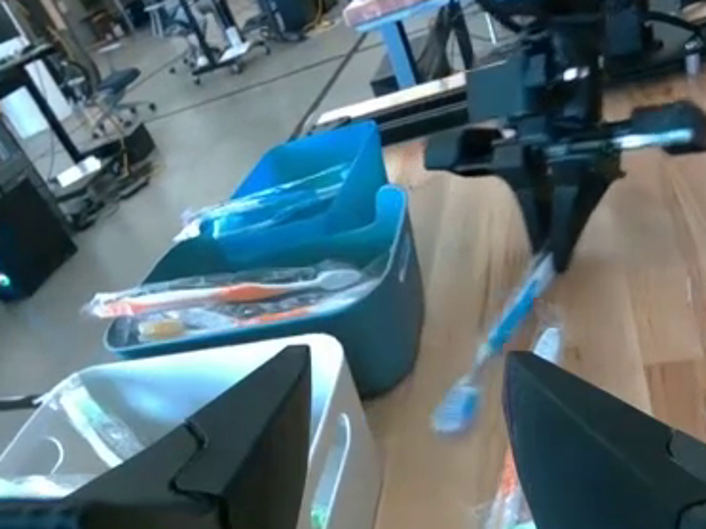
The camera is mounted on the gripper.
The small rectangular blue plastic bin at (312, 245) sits forty-seven centimetres from the camera.
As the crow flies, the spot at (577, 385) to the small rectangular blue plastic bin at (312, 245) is thirty-nine centimetres.
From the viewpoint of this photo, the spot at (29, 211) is three hundred thirty-four centimetres away.
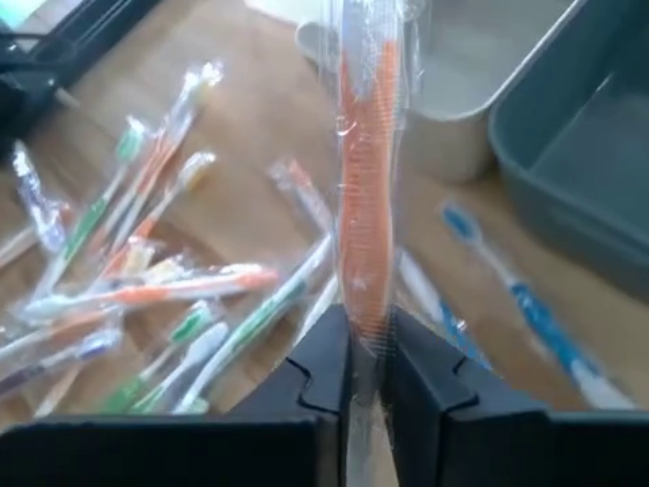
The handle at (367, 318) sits nine centimetres from the camera.
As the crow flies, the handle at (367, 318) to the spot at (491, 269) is nineteen centimetres.
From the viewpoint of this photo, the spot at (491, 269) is twenty-six centimetres away.
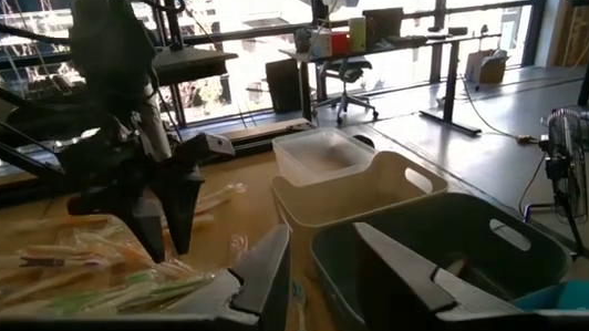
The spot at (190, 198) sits thirty-seven centimetres from the camera.
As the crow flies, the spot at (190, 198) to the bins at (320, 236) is fourteen centimetres.
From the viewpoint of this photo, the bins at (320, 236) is thirty-six centimetres away.
